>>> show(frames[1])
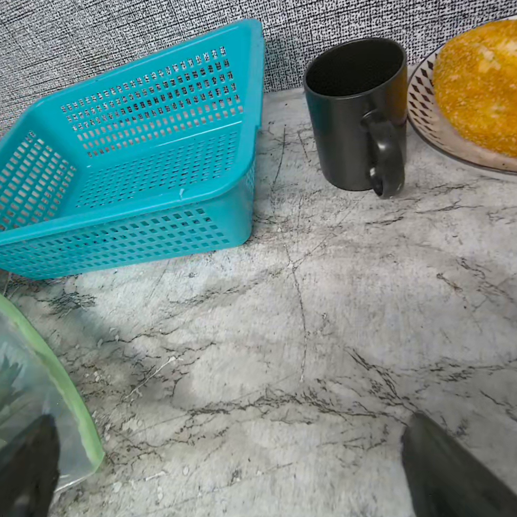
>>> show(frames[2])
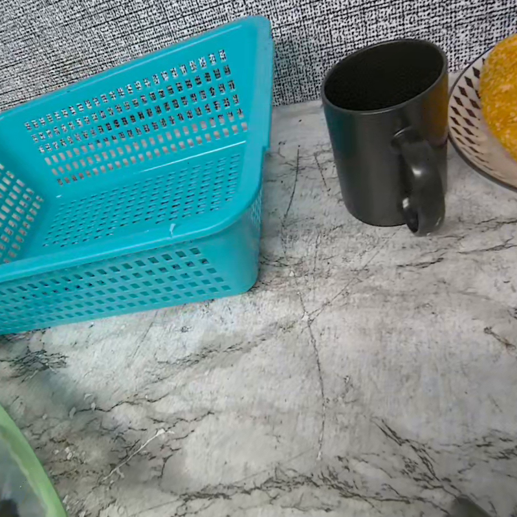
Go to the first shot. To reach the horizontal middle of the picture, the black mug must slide left.
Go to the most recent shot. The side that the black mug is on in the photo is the right.
